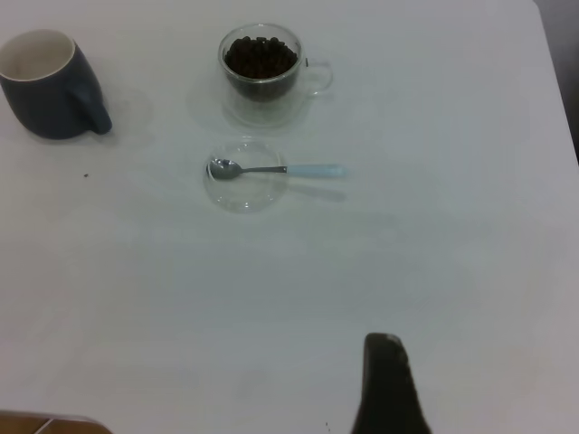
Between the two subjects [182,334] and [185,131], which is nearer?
[182,334]

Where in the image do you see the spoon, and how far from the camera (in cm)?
[271, 170], 57.2 cm

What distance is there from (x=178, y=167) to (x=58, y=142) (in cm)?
13.5

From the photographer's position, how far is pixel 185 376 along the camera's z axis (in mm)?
464

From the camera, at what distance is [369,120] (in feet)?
1.977

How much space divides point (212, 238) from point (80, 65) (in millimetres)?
217

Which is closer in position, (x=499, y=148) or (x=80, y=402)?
(x=80, y=402)

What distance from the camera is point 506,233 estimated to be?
528 mm

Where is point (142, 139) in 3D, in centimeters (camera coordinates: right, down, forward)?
(-15.3, -8.9, 59.3)

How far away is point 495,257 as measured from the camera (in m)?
0.516

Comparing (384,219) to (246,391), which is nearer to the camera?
(246,391)

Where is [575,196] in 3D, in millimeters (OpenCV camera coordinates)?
(287, -25, 548)

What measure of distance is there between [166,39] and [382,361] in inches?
25.09

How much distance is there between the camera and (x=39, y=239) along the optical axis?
533 millimetres

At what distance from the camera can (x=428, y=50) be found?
2.151 ft

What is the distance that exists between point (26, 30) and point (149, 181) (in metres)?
0.289

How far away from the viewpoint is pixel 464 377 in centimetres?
46.0

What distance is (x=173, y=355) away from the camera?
473mm
